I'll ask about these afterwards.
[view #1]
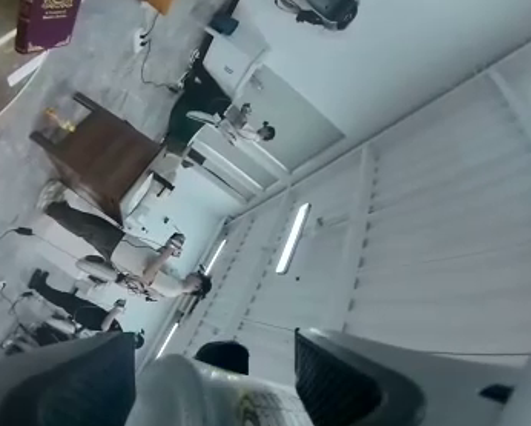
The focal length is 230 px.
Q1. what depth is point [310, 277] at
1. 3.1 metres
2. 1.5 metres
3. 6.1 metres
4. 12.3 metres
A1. 1

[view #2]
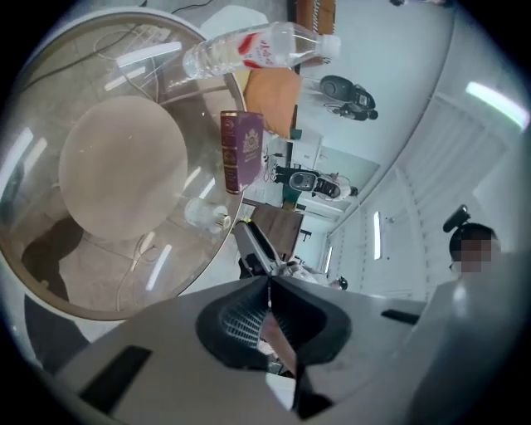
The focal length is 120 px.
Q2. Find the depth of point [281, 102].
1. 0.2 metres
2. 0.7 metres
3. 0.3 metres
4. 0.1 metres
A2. 2

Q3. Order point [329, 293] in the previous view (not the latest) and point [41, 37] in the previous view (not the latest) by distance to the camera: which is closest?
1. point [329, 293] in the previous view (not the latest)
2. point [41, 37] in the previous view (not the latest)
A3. 2

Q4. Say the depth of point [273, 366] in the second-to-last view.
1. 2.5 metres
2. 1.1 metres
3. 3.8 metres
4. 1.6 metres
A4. 1

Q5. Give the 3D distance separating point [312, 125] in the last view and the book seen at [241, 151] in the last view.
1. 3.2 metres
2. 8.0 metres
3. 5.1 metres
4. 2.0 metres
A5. 1

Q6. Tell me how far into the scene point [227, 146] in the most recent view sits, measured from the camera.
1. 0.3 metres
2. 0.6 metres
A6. 1

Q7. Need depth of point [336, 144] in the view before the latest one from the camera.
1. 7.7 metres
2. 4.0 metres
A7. 2

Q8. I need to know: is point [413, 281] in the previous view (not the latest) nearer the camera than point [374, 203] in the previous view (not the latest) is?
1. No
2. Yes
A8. 2

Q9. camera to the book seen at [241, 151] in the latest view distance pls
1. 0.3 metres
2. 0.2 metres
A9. 1

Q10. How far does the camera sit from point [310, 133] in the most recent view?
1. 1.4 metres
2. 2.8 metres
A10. 2

